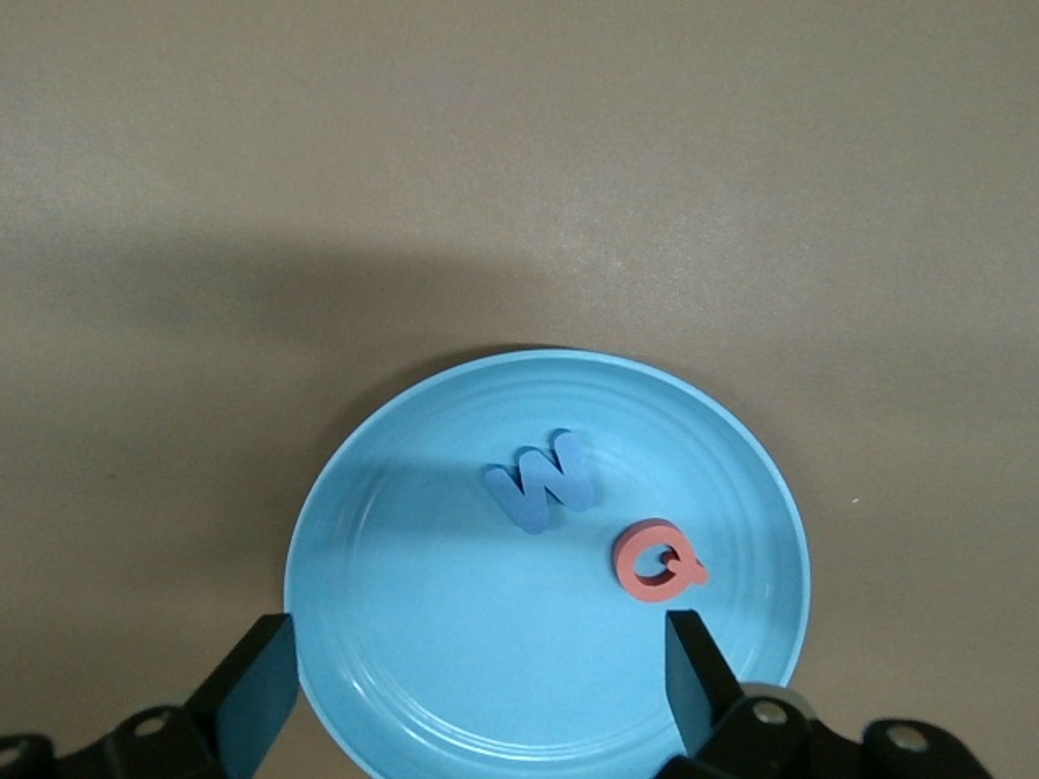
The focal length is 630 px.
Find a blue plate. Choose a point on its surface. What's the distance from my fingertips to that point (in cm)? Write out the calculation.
Where the fingertips would meet: pixel (481, 620), depth ≈ 16.4 cm
Blue plate: pixel (474, 648), depth ≈ 25.8 cm
Ahead = object depth − fingertip depth = 25.8 − 16.4 = 9.4 cm
Right of the fingertips ≈ -0.9 cm
Down from the fingertips ≈ 4.6 cm
Distance = √(ahead² + right² + down²) = √(9.4² + (-0.9)² + 4.6²) = 10.5 cm
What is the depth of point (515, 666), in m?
0.26
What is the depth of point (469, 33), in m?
0.22
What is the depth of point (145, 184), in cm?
22.5
